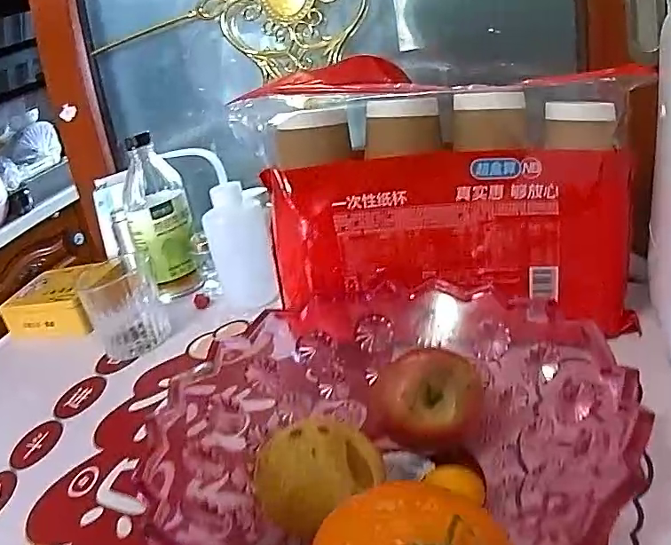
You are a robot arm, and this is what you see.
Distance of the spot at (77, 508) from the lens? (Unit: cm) 33.9 centimetres
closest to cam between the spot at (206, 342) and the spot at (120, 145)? The spot at (206, 342)
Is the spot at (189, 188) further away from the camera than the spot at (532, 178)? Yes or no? Yes
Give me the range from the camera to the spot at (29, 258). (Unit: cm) 145.3 centimetres
